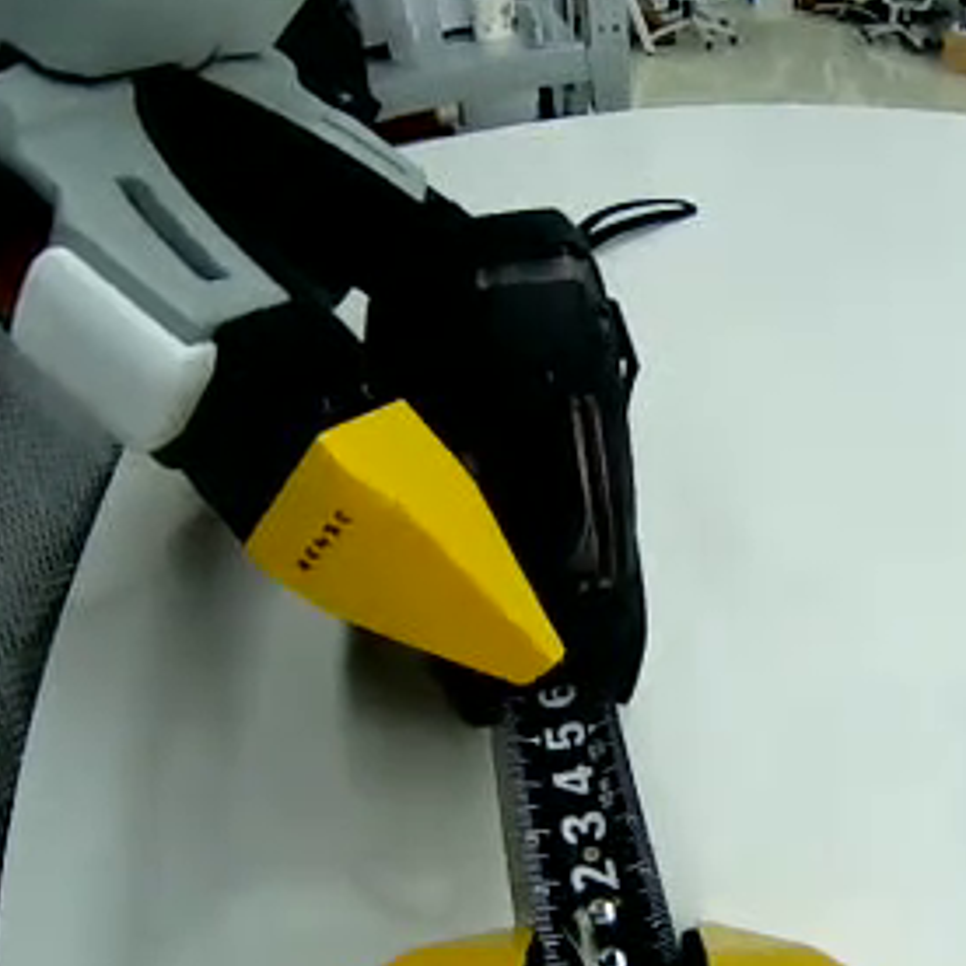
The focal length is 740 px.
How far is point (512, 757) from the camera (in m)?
0.125
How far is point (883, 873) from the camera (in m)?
0.129
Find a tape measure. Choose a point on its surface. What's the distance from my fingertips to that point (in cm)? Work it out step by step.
Where the fingertips would meet: at (613, 922), depth ~ 12.5 cm
Tape measure: at (582, 862), depth ~ 11.6 cm
Ahead = object depth - fingertip depth = 11.6 - 12.5 = -0.9 cm
Right of the fingertips ~ -0.6 cm
Down from the fingertips ~ -1.6 cm
Distance = sqrt(ahead**2 + right**2 + down**2) = sqrt((-0.9)**2 + (-0.6)**2 + (-1.6)**2) = 1.9 cm
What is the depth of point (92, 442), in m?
0.232
